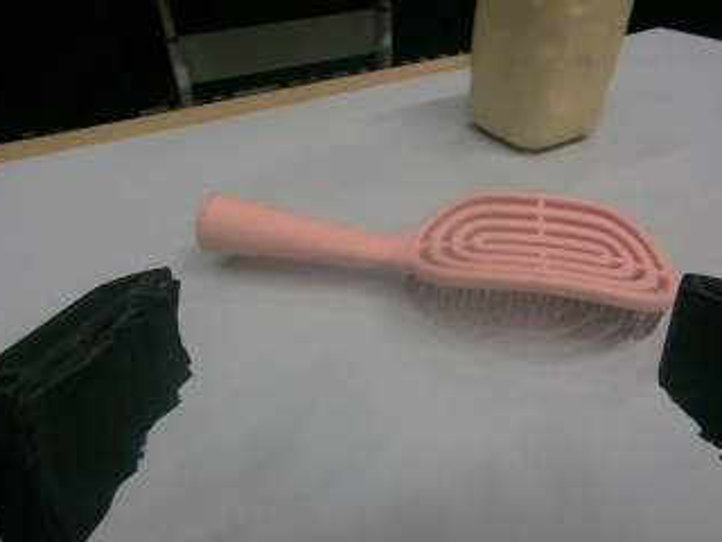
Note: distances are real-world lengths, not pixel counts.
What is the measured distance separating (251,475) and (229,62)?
1.748 meters

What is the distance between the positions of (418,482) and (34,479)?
0.440ft

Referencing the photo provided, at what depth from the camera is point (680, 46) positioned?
559 mm

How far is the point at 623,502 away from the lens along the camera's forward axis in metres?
0.159

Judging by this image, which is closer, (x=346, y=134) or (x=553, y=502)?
(x=553, y=502)

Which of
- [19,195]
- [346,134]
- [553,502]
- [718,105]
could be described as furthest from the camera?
[718,105]

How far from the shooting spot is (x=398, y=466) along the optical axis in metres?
0.173

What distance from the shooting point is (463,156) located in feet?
1.167

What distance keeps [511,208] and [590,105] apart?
0.172m

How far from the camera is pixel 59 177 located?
1.153 ft

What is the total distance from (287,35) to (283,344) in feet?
5.719

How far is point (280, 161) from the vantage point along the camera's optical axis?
1.182 feet

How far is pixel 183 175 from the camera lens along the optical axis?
1.142 feet

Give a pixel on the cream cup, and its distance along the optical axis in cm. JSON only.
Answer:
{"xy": [549, 71], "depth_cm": 31.4}

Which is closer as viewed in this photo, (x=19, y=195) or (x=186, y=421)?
(x=186, y=421)

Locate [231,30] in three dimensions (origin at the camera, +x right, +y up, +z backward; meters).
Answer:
(-0.427, 0.794, -1.624)

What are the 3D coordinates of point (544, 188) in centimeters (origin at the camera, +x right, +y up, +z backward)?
(12.1, 5.4, -31.8)

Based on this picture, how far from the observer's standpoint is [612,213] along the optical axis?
230 mm
